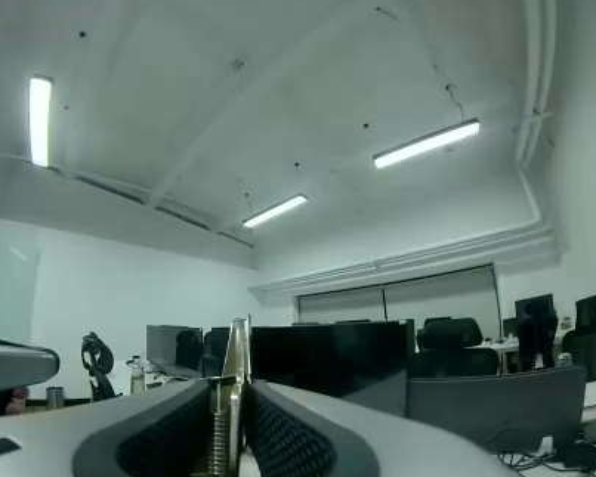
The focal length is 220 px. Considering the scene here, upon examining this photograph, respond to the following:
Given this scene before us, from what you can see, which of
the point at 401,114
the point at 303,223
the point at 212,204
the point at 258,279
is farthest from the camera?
the point at 258,279

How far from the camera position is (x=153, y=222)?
12.062ft

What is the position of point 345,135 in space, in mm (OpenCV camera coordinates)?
(655, -1356, 2956)

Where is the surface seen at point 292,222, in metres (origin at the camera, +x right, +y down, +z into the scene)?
(-0.122, -0.359, 4.985)

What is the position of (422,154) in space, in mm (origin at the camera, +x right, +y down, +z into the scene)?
(1810, -1219, 3163)

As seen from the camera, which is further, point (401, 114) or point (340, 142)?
point (340, 142)

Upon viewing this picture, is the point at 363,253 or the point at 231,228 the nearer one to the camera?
the point at 363,253

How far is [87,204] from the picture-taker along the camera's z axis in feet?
8.830

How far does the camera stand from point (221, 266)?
15.413ft

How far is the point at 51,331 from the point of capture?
1.627 metres

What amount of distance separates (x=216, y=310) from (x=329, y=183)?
323.8 cm

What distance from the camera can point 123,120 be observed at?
211.7 centimetres

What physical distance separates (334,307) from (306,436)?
450.0 cm

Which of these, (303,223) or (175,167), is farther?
(303,223)

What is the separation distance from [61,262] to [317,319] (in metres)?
4.724

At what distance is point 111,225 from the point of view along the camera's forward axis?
295.5cm

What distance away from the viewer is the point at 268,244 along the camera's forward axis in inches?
209.40

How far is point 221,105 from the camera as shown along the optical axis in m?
2.255

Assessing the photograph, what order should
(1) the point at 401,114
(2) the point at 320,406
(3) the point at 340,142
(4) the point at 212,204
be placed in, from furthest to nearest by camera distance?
1. (4) the point at 212,204
2. (3) the point at 340,142
3. (1) the point at 401,114
4. (2) the point at 320,406

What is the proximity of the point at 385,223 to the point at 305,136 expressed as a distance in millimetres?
1853

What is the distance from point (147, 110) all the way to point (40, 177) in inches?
90.86

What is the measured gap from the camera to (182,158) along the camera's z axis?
2.795 meters

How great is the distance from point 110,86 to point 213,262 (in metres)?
3.686
